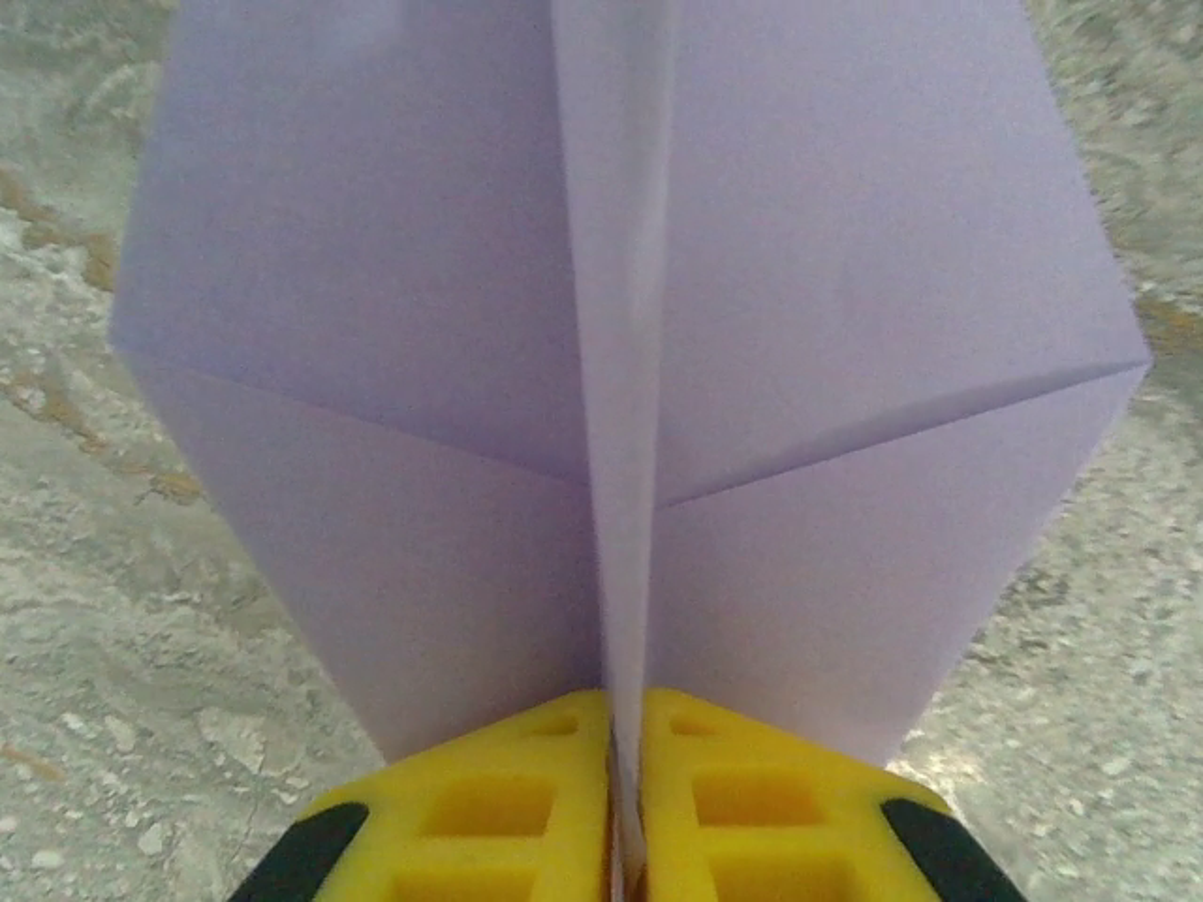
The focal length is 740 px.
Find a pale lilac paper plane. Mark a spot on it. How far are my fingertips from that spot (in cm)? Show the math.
Where the fingertips would meet: at (621, 729), depth ~ 9.3 cm
Pale lilac paper plane: at (754, 277), depth ~ 8.5 cm
Ahead = object depth - fingertip depth = 8.5 - 9.3 = -0.8 cm
Right of the fingertips ~ 1.5 cm
Down from the fingertips ~ -5.5 cm
Straight-line distance = sqrt(ahead**2 + right**2 + down**2) = sqrt((-0.8)**2 + 1.5**2 + (-5.5)**2) = 5.8 cm
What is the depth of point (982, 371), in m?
0.090
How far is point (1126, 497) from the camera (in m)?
0.095
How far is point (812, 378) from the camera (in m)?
0.089
